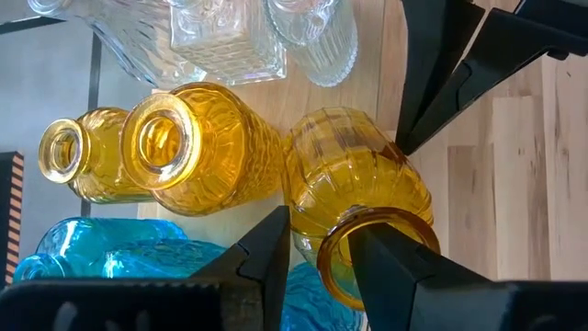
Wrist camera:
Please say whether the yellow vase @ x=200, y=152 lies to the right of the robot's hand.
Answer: No
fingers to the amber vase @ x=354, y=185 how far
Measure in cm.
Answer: 2cm
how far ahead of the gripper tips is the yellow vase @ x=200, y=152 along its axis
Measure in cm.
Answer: 3cm
